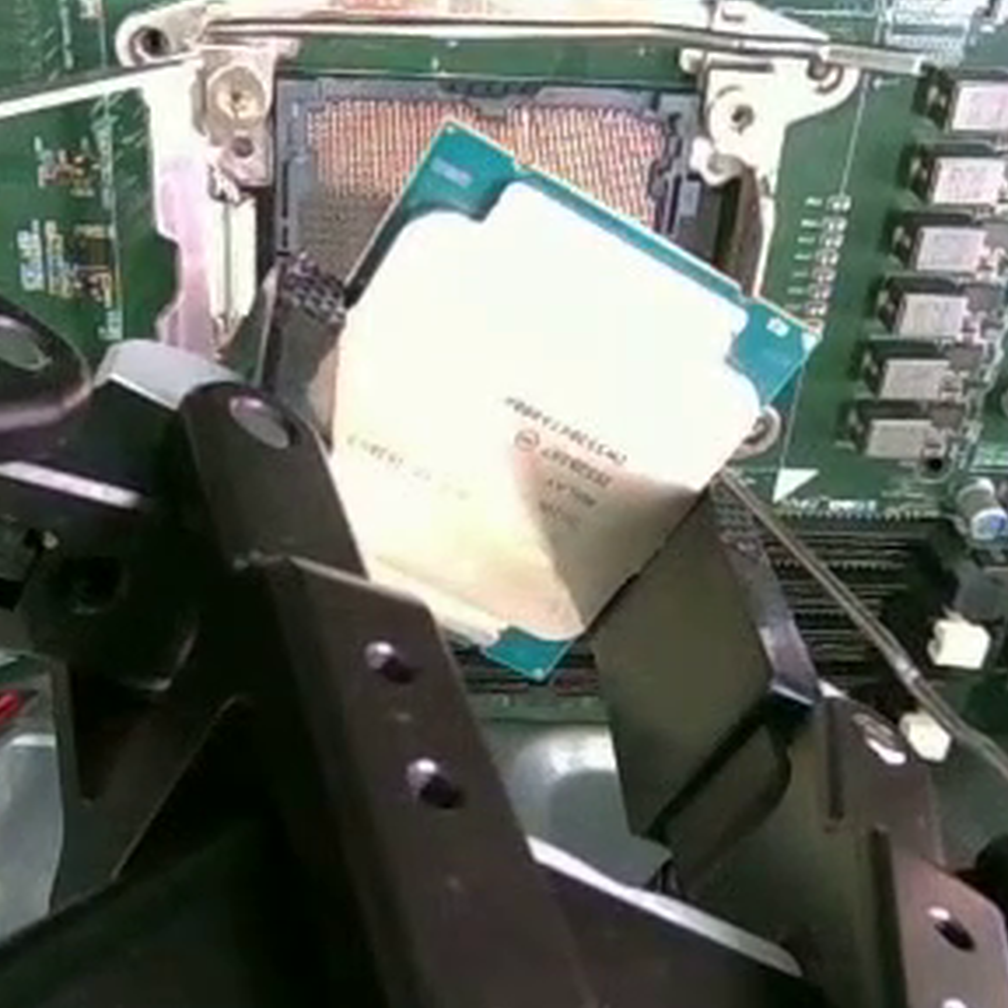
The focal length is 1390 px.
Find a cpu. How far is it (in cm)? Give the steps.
Pixel: (558, 411)
Endpoints: (344, 302), (685, 515)
Span in pixels = √((685 − 344)² + (515 − 302)²) = 402 px
Real span ≈ 4.5 cm
Depth = focal length × real span / span in pixels = 1390 × 4.5 / 402 = 15.6 cm
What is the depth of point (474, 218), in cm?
14.1
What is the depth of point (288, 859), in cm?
8.0
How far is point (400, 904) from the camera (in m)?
0.072
